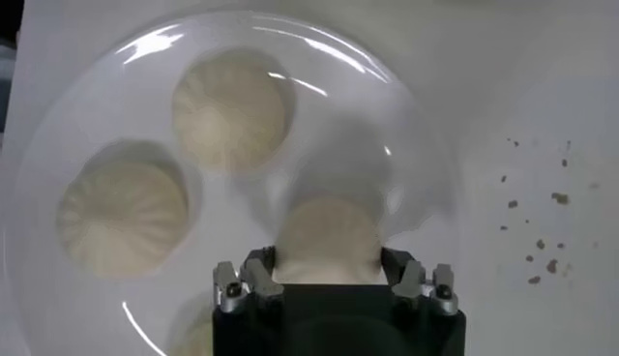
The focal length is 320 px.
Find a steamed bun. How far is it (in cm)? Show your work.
Pixel: (121, 218)
Edges: (121, 162), (121, 276)
Size in the image = 276 − 162 = 114 px
Physical size ≈ 8.4 cm
Depth = focal length × physical size ÷ size in the image = 320 × 8.4 ÷ 114 = 23.6 cm
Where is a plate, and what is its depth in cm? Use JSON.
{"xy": [360, 151], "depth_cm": 24.9}
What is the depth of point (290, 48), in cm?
23.3
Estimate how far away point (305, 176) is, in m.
0.248
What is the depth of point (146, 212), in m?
0.237
